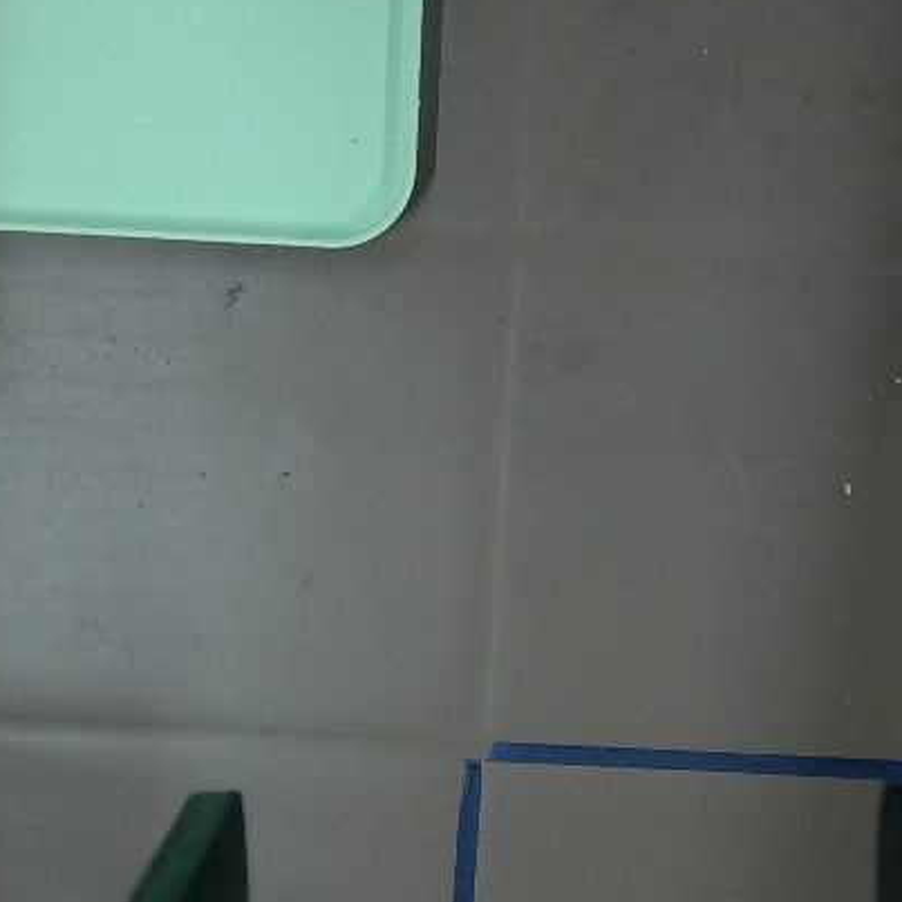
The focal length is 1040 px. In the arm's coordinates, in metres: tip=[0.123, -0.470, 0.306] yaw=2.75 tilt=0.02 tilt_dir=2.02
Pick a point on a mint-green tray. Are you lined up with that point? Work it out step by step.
Mint-green tray: at (173, 68)
Spot straight below the gripper: (503, 490)
Error right in the image: about -0.134 m
Error up in the image: about 0.183 m
Image right, in the arm's axes = (cos(yaw), sin(yaw)) = (cos(2.75), sin(2.75)) = (-0.924, 0.382)
Image up, in the arm's axes = (-sin(yaw), cos(yaw)) = (-0.382, -0.924)
Move = error right * image right + error up * image up = -0.134 * (-0.924, 0.382) + 0.183 * (-0.382, -0.924) = (0.054, -0.220) m
New position = tip + move = (0.123, -0.470) + (0.054, -0.220) = (0.177, -0.690) m
Length of the move = sqrt(0.054^2 + (-0.220)^2) = 0.227 m
Lined up (within 0.02 m)? 0.227 >= 0.02, so no
